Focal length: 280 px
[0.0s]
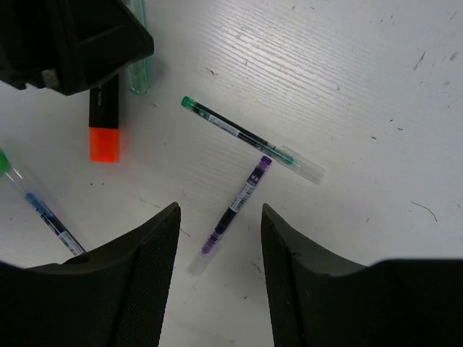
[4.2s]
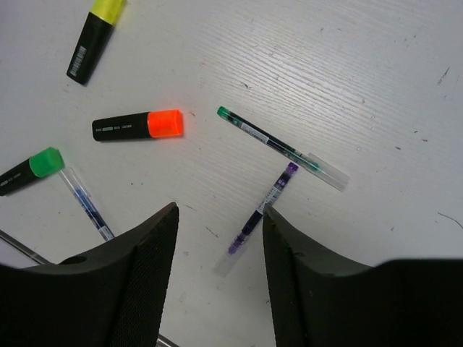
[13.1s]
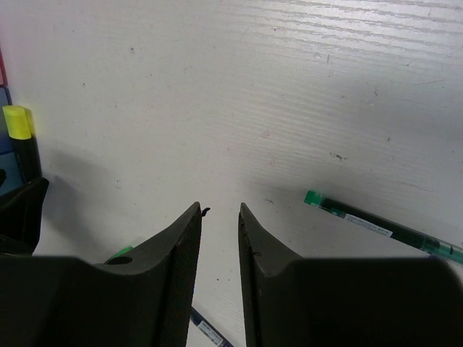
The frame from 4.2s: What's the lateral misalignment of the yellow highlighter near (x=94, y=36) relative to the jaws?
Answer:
left: 14.1 cm
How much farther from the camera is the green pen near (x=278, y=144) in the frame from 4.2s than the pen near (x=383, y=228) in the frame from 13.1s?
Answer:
8.8 cm
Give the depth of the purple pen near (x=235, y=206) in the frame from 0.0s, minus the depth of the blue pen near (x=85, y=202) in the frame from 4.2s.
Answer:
-6.7 cm
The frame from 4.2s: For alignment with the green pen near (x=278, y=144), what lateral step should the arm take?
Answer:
right: 5.0 cm
